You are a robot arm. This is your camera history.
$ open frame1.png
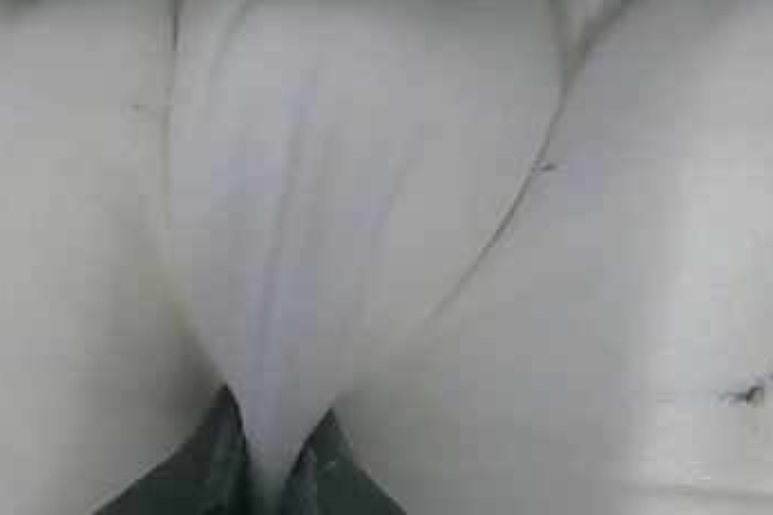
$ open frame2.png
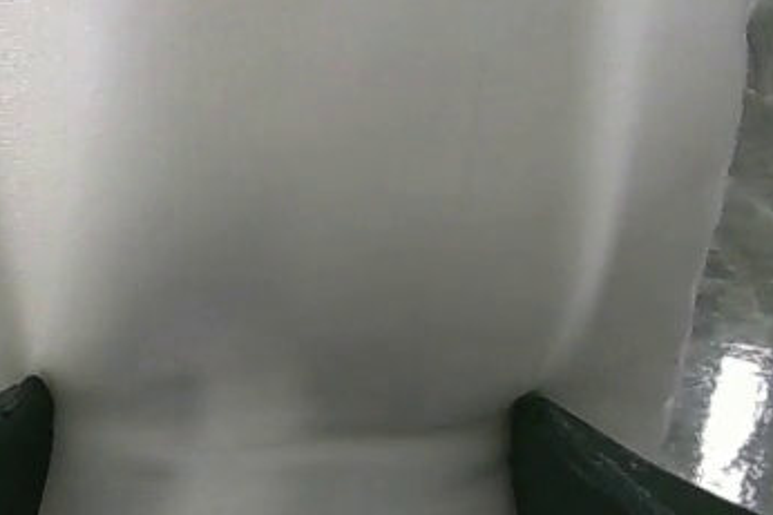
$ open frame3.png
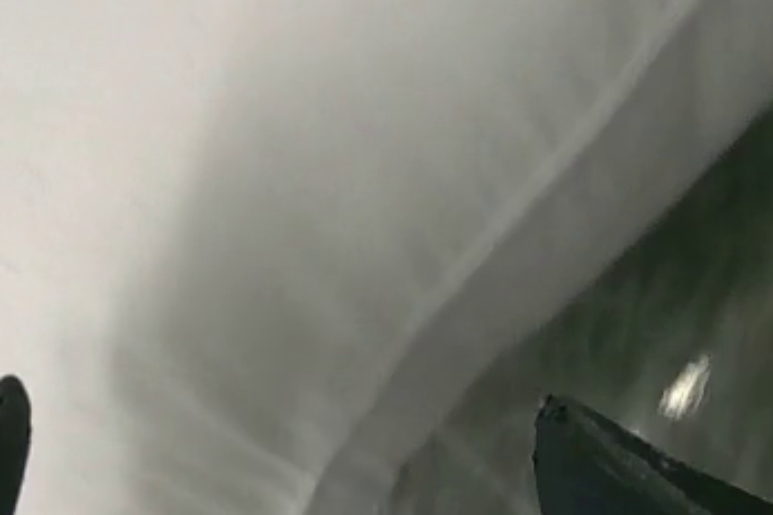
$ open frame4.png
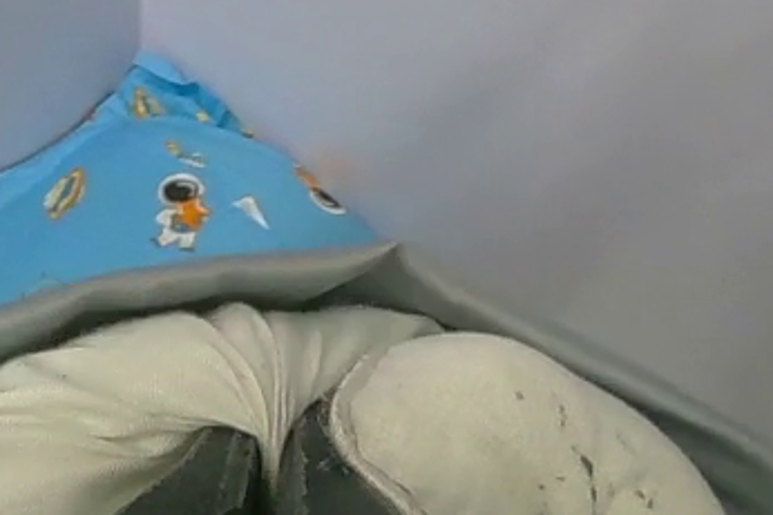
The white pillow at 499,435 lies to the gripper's right.
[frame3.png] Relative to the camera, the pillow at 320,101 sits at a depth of 7.0 inches.
